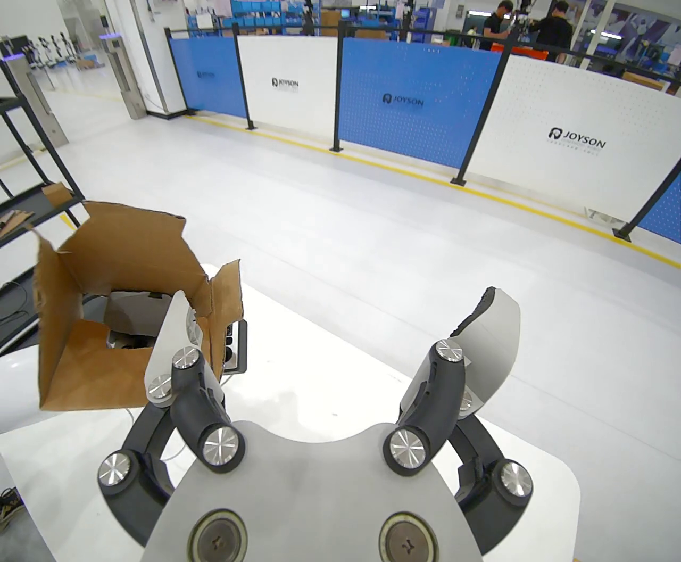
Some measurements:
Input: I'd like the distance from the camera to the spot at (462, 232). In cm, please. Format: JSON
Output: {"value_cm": 184.6}
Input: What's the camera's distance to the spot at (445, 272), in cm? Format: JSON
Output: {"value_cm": 157.7}
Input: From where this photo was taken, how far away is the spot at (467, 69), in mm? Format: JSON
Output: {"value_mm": 1846}
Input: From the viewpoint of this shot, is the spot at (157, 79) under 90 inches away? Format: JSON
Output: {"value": false}
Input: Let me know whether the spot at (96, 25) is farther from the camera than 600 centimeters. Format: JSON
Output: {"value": false}
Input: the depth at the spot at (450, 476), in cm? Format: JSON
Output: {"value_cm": 41.0}
